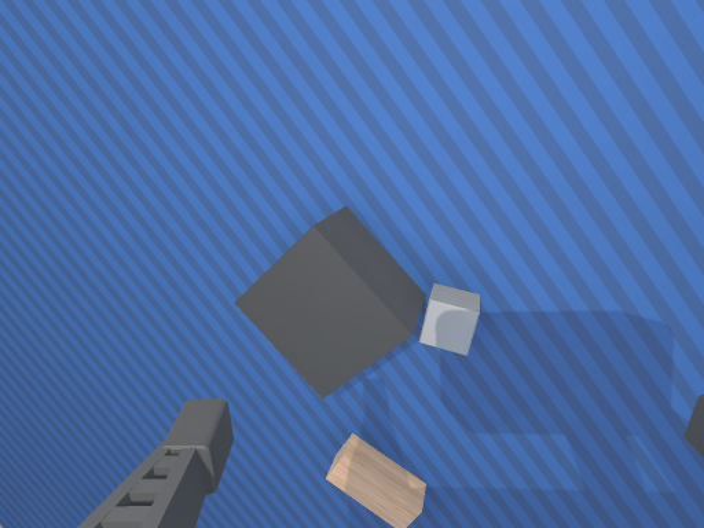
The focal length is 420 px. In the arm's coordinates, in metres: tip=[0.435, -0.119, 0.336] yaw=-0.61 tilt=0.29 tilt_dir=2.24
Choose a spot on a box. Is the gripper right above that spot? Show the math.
Box: at (334, 303)
Where the gripper would land: (475, 208)
Gap right in the picture ≈ -0.097 m
Gap up in the picture ≈ -0.060 m
Picture right, in the arm's axes = (cos(yaw), sin(yaw)) = (cos(-0.61), sin(-0.61)) = (0.820, -0.573)
Picture up, in the arm's axes = (-sin(yaw), cos(yaw)) = (0.573, 0.820)
Move = gap right × picture right + gap up × picture up = -0.097 × (0.820, -0.573) + (-0.060) × (0.573, 0.820) = (-0.114, 0.006) m
Target = tip + move = (0.435, -0.119) + (-0.114, 0.006) = (0.321, -0.113) m
Distance to move = √((-0.114)² + 0.006²) = 0.114 m
Lined up (within 0.02 m)? 0.114 ≥ 0.02, so no
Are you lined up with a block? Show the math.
Block: at (450, 319)
Where the gripper would land: (475, 208)
Gap right in the picture ≈ -0.013 m
Gap up in the picture ≈ -0.084 m
Picture right, in the arm's axes = (cos(yaw), sin(yaw)) = (cos(-0.61), sin(-0.61)) = (0.820, -0.573)
Picture up, in the arm's axes = (-sin(yaw), cos(yaw)) = (0.573, 0.820)
Move = gap right × picture right + gap up × picture up = -0.013 × (0.820, -0.573) + (-0.084) × (0.573, 0.820) = (-0.059, -0.061) m
Target = tip + move = (0.435, -0.119) + (-0.059, -0.061) = (0.376, -0.180) m
Distance to move = √((-0.059)² + (-0.061)²) = 0.085 m
Lined up (within 0.02 m)? 0.085 ≥ 0.02, so no
